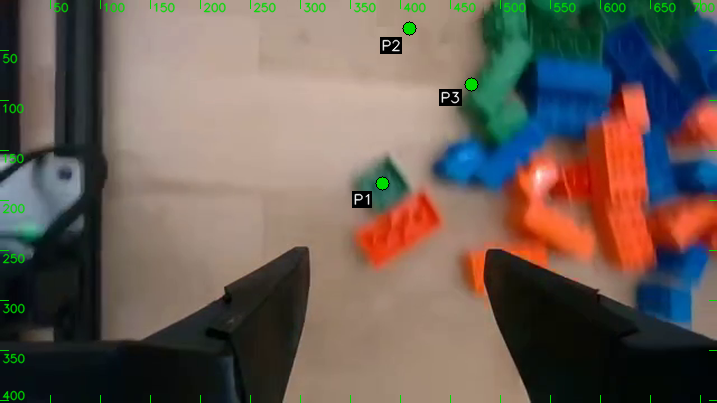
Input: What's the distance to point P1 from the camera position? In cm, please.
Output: 28.1 centimetres.
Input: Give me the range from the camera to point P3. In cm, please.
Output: Depth: 30.5 centimetres.
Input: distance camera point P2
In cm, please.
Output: Its depth is about 29.8 centimetres.
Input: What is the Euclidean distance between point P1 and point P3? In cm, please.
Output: Around 11.7 centimetres, point to point.
